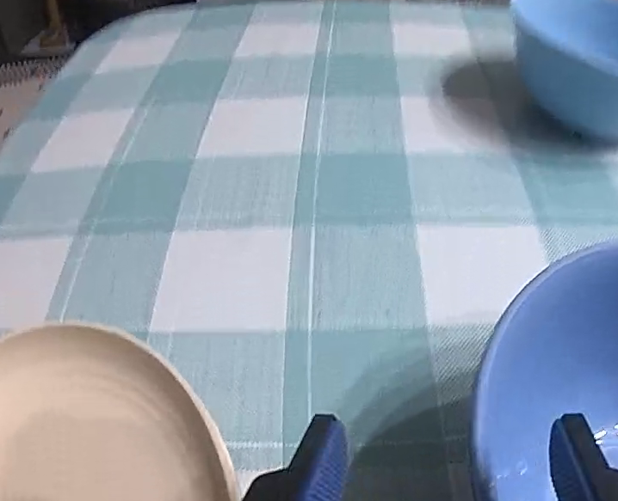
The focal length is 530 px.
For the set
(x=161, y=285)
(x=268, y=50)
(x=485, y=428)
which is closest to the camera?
(x=485, y=428)

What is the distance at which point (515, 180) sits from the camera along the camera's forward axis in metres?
0.342

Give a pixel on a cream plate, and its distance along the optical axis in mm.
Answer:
(56, 476), 218 mm

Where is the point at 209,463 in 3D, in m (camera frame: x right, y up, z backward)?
(-0.043, -0.082, -0.195)

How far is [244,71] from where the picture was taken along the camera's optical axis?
0.461 m

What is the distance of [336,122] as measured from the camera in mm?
397

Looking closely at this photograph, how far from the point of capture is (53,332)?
0.769 ft

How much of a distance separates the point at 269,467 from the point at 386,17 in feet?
1.551

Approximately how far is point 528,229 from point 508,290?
5.4 centimetres

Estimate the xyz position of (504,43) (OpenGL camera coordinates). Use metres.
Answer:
(0.190, 0.218, -0.488)

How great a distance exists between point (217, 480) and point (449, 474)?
0.103 metres

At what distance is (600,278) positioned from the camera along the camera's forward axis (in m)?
0.177

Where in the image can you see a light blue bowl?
(613, 59)

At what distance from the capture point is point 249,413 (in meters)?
0.246

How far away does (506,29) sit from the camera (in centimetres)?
51.3

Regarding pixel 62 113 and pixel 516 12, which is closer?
pixel 516 12

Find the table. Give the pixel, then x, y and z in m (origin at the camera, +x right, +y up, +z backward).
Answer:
[299, 183], at (-0.007, 0.044, -0.352)

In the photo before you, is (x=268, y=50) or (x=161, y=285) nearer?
(x=161, y=285)

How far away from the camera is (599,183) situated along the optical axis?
0.338m

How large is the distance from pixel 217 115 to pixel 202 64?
0.316 ft
